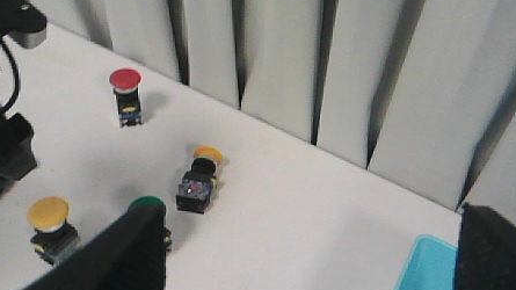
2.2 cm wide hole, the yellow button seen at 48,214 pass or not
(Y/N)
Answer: N.
